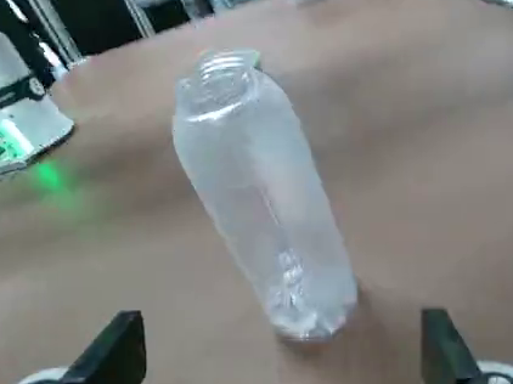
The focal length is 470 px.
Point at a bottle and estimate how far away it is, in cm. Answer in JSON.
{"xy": [240, 141], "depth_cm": 30.3}
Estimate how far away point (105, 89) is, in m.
1.237
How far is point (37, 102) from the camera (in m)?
0.939
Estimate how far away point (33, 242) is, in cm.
68.2
